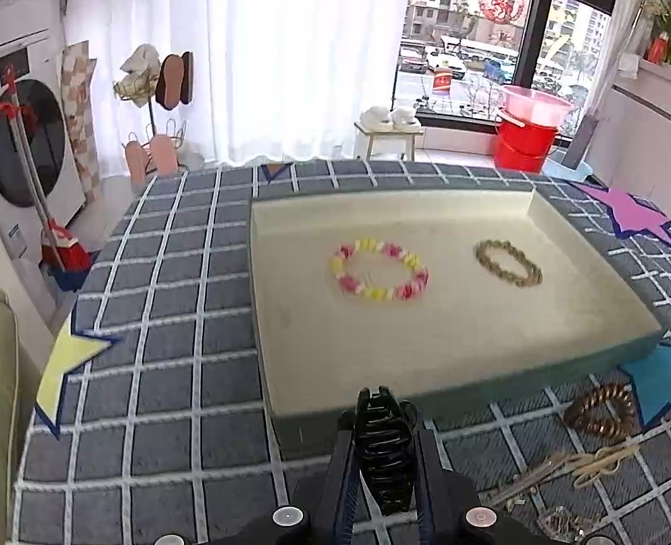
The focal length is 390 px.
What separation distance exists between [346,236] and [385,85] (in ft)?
5.34

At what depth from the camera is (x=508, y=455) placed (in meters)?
0.18

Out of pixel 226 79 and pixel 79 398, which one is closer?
pixel 79 398

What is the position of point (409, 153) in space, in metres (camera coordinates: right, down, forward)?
(0.336, -0.576, 1.793)

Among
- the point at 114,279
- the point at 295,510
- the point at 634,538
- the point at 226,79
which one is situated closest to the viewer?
the point at 295,510

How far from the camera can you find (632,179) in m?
1.53

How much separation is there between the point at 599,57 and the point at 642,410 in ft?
7.54

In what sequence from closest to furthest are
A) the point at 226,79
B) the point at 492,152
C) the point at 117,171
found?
the point at 226,79, the point at 117,171, the point at 492,152

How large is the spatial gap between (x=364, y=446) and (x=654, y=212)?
2.057 feet

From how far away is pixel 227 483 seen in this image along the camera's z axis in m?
0.17

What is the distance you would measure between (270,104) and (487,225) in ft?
5.27

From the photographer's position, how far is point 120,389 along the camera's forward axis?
8.40 inches

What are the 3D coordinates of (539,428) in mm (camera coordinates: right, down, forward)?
(119, 89, 192)

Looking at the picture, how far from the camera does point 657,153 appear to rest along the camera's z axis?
4.384 ft

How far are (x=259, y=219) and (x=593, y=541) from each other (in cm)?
31.6

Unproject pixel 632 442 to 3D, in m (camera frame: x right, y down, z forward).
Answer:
(0.189, 0.102, 0.178)

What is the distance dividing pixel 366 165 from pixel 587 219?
27.7 cm

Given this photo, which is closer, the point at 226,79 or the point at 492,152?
the point at 226,79

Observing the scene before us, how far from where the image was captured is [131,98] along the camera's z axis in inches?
57.85

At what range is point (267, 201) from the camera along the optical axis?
12.85 inches

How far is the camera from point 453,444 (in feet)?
0.61

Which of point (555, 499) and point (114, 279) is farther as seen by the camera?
point (114, 279)

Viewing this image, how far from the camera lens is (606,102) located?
65.14 inches
